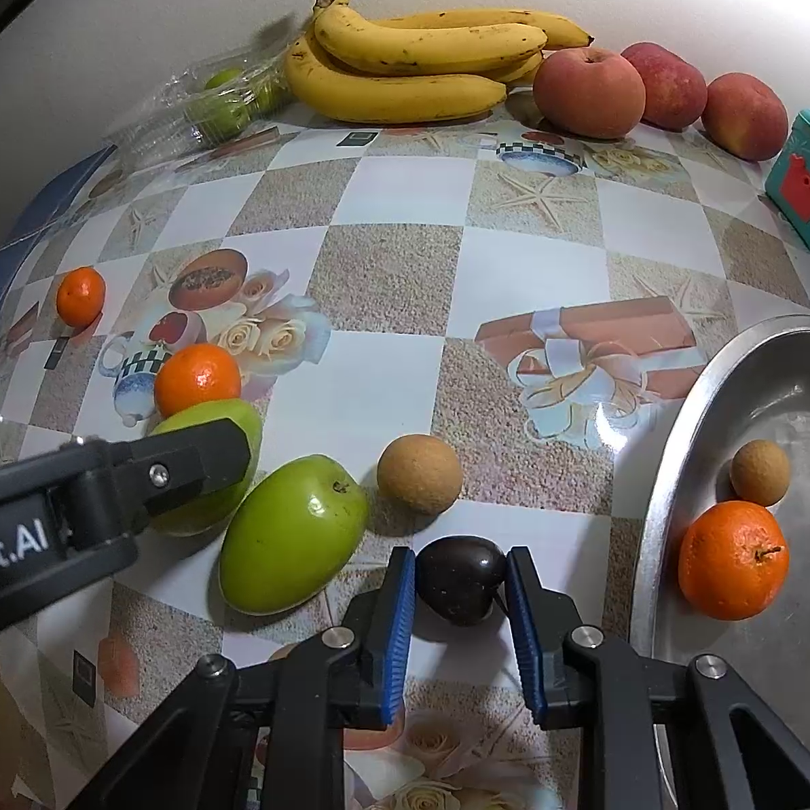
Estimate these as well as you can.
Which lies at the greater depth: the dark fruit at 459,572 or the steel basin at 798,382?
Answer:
The steel basin is further.
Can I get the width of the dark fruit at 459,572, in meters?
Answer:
Somewhere near 0.025 m.
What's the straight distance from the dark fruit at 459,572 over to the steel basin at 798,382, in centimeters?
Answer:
I get 16.5 cm.
